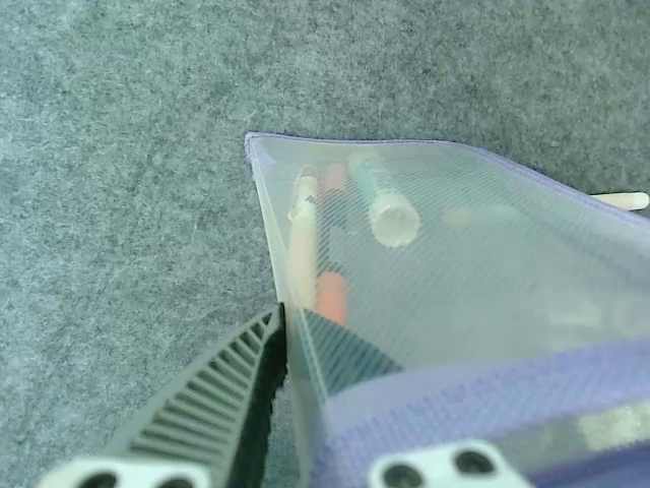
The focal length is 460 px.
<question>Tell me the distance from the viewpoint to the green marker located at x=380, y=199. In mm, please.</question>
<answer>219mm</answer>
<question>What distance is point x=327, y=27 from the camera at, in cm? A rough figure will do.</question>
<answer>26cm</answer>
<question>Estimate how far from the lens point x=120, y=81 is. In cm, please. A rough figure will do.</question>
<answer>24cm</answer>
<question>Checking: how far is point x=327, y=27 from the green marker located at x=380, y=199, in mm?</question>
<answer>109mm</answer>
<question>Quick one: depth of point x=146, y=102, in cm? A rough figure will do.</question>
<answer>24cm</answer>
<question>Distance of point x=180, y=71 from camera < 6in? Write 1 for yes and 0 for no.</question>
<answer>0</answer>
